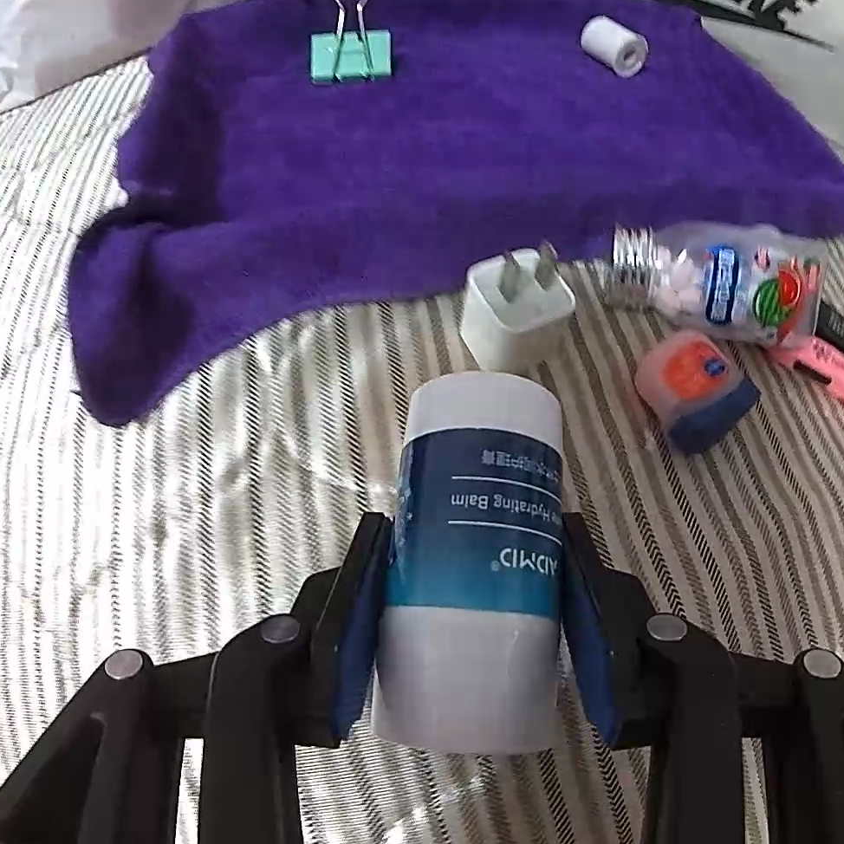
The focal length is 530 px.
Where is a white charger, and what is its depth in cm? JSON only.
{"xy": [519, 305], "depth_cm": 15.2}
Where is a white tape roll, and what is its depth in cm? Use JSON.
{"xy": [606, 39], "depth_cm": 26.0}
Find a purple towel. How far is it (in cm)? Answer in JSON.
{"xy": [278, 196], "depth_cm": 19.3}
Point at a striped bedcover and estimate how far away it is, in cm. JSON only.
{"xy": [47, 540], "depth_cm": 12.4}
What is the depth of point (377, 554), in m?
0.096
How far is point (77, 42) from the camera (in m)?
0.211
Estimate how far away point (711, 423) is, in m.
0.153
